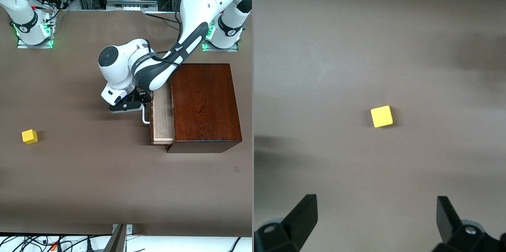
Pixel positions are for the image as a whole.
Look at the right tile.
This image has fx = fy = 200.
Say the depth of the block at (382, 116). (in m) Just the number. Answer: 0.538
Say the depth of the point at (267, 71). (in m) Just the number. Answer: 0.607
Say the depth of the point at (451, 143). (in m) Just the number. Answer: 0.575
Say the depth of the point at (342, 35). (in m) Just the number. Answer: 0.569
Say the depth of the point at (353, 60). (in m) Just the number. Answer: 0.575
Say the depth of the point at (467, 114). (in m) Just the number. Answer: 0.560
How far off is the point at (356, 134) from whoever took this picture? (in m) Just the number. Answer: 0.603
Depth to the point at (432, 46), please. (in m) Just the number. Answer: 0.546
